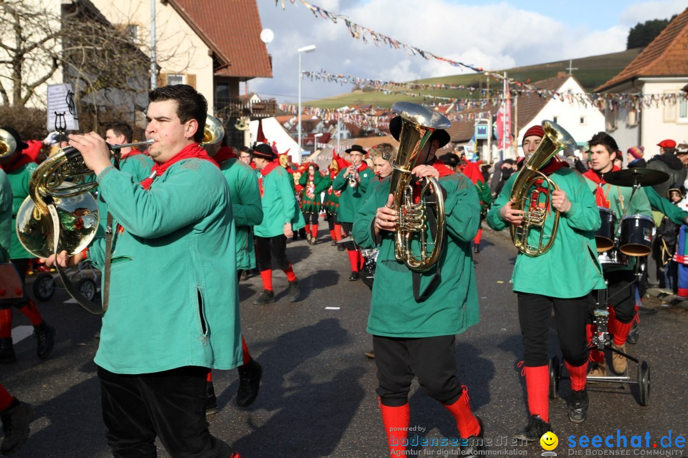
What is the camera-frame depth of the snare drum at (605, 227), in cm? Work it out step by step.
Edges: (604, 207), (601, 252)
True span across the view: about 31.0 cm
Apparent span = sqrt((604 - 601)^2 + (252 - 207)^2) = 45 px
Focal length: about 770 px
Depth = focal length * true span / apparent span = 770 * 31.0 / 45 = 530.4 cm
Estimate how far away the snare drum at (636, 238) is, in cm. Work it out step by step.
Edges: (636, 214), (636, 256)
True span across the view: about 30.4 cm
Apparent span = 256 - 214 = 42 px
Depth = focal length * true span / apparent span = 770 * 30.4 / 42 = 557.3 cm
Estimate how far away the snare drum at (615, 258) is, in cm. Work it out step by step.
Edges: (598, 259), (629, 258)
True span across the view: about 22.1 cm
Apparent span = sqrt((629 - 598)^2 + (259 - 258)^2) = 31 px
Depth = focal length * true span / apparent span = 770 * 22.1 / 31 = 548.9 cm
